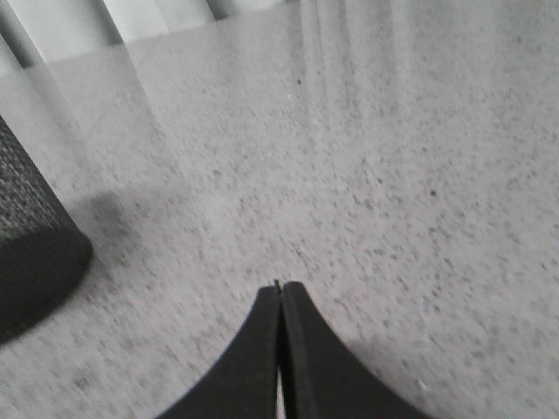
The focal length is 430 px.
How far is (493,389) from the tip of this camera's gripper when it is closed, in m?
0.07

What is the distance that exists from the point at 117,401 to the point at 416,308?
11.3 cm

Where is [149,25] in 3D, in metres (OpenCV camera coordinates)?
(-0.178, -0.234, 0.576)

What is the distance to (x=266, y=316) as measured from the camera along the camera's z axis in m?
0.09

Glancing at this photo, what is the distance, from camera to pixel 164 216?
242 mm

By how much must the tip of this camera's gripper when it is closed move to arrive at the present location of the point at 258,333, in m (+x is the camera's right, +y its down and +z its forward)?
(-0.006, -0.005, -0.031)

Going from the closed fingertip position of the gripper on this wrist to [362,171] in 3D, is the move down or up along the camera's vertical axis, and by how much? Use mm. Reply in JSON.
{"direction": "up", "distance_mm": 47}

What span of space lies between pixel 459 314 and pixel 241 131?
0.20 m

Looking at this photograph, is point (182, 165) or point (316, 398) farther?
point (182, 165)

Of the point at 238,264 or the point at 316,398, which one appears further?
the point at 238,264

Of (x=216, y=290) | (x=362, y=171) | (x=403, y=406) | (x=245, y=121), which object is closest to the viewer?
(x=403, y=406)

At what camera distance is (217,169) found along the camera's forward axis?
0.878 ft

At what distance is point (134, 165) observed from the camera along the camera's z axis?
29.9 centimetres

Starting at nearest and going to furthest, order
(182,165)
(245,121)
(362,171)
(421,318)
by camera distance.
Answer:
(421,318) → (362,171) → (182,165) → (245,121)

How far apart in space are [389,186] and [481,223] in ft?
0.16

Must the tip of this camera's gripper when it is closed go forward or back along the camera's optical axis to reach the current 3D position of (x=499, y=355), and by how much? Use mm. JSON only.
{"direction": "forward", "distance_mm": 19}

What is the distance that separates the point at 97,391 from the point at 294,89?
0.817 ft

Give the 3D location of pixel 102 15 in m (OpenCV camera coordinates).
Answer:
(-0.244, -0.251, 0.584)

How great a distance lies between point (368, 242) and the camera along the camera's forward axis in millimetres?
188

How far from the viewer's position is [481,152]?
218mm

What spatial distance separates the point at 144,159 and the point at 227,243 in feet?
0.42

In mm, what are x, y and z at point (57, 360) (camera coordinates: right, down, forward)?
(-93, 66, 178)

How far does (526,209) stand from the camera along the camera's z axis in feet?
0.59

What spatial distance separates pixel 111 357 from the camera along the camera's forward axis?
0.565 ft

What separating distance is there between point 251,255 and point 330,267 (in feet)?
0.13

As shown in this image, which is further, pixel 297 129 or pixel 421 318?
pixel 297 129

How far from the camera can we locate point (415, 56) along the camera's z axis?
332 mm
